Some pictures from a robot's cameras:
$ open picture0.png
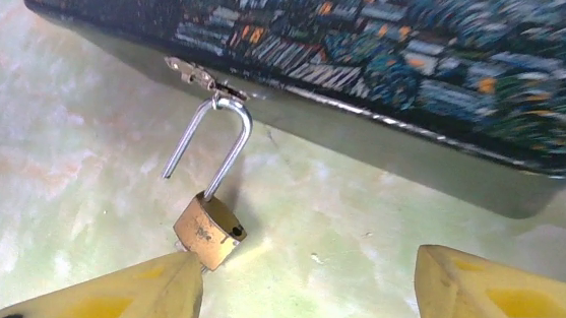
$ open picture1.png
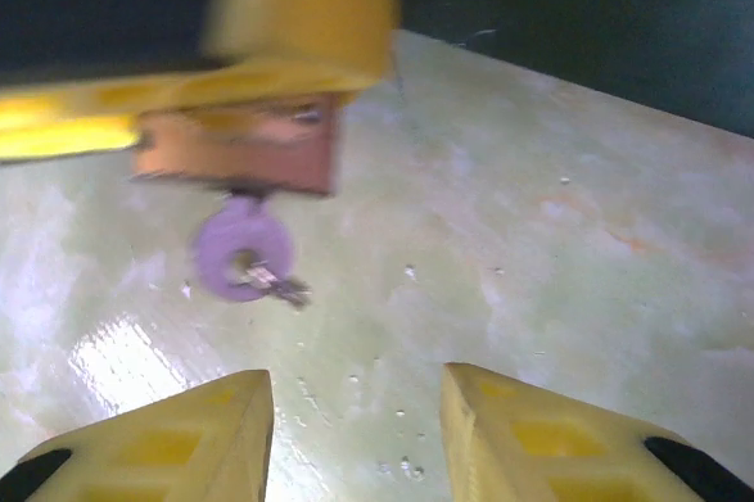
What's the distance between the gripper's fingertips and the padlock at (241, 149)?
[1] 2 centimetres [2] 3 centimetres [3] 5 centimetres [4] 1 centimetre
3
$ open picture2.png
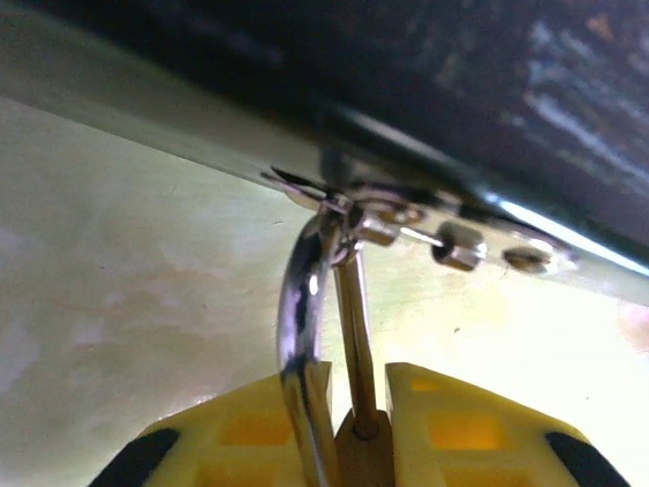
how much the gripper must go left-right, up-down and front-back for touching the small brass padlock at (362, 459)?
right by 0 centimetres, down by 0 centimetres, back by 2 centimetres
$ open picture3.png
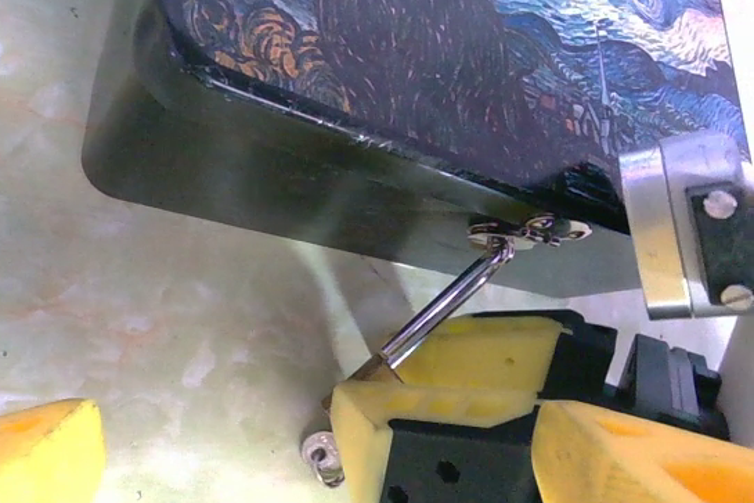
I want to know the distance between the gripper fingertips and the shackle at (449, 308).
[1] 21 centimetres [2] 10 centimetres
2
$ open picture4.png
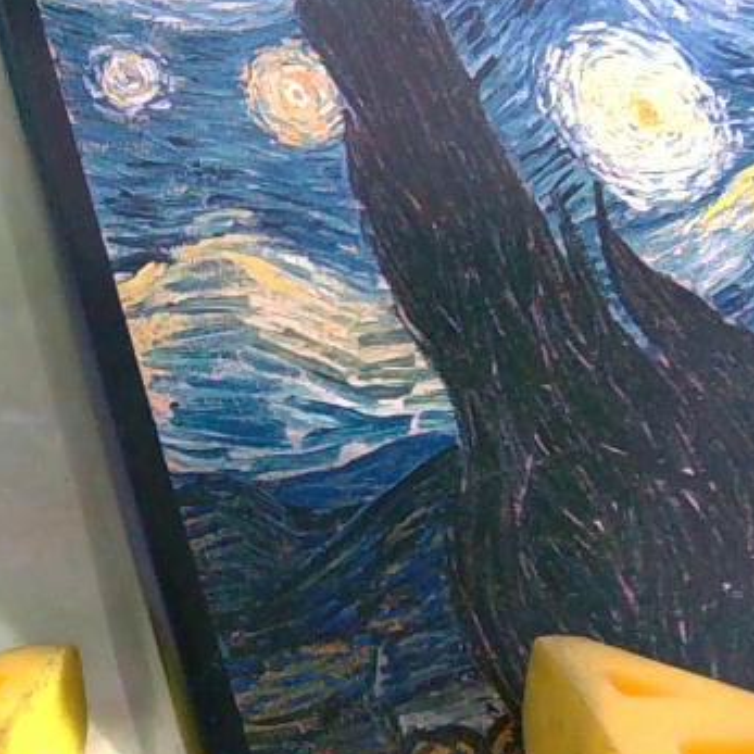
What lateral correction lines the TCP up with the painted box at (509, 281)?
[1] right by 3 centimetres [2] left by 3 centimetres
1
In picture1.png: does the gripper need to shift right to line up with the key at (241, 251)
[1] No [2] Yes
1
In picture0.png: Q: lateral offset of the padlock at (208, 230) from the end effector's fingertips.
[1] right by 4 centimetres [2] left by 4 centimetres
2
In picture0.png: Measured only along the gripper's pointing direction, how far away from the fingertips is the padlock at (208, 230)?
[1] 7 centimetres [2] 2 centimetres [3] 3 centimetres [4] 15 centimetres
1
